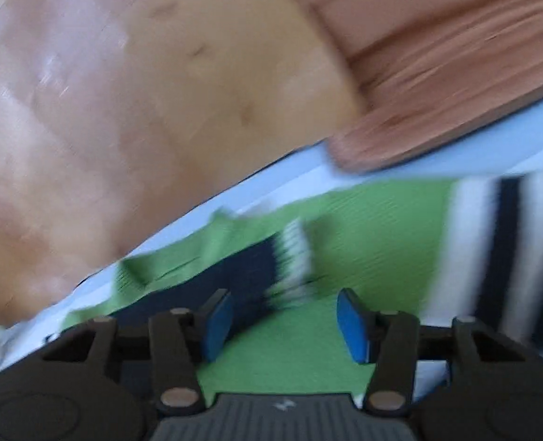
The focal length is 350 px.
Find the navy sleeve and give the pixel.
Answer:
[253,274]

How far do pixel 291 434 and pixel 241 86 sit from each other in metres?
0.26

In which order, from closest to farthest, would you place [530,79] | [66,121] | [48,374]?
[48,374], [530,79], [66,121]

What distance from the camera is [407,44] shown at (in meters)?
0.24

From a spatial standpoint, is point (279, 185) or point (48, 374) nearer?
point (48, 374)

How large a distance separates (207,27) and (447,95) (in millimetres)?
186

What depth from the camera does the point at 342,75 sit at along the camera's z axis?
0.25 meters

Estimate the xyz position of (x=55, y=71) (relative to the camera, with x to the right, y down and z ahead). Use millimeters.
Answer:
(-204, -138, 261)

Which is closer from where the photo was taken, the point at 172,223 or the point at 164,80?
the point at 164,80

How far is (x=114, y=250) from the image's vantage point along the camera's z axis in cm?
39.5

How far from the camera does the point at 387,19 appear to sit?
230 millimetres

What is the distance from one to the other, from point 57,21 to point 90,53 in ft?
0.17

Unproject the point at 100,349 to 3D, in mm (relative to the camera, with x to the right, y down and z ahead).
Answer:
(-42, 31, 74)

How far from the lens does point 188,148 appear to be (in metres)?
0.31

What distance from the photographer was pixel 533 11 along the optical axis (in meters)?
0.20

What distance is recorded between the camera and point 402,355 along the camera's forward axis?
0.233 feet

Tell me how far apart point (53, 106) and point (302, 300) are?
0.968 feet

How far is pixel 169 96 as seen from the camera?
275mm
